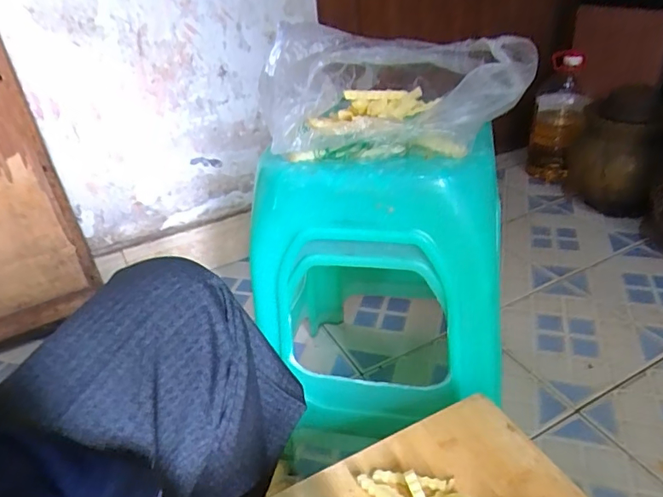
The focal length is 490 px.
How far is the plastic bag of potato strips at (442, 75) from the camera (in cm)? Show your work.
Endpoints: (259, 80), (533, 80)
True size ≈ 29.9 cm
Size in the image = 533 - 259 = 274 px
Distance from the camera = focal length · true size / size in the image = 490 · 29.9 / 274 = 53.5 cm
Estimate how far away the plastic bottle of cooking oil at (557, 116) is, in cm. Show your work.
Endpoints: (578, 50), (538, 179)
True size ≈ 38.2 cm
Size in the image = √((578 - 538)² + (179 - 50)²) = 135 px
Distance from the camera = focal length · true size / size in the image = 490 · 38.2 / 135 = 138.7 cm
